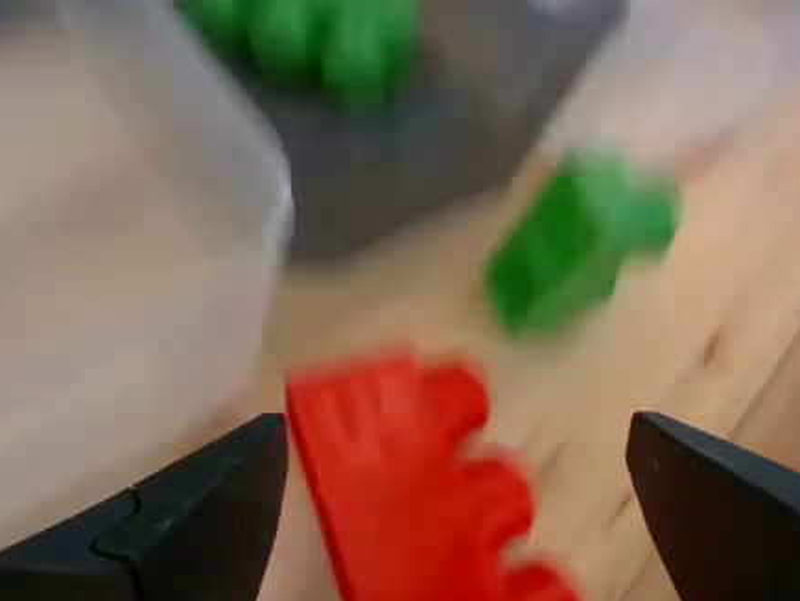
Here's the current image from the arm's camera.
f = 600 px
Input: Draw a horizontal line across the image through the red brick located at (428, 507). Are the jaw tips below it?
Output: No.
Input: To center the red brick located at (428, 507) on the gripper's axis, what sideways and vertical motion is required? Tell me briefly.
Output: Move 0.6 cm left and 3.9 cm down.
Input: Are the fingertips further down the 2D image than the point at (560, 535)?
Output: No.
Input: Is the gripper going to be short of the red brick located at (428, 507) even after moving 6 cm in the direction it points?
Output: No
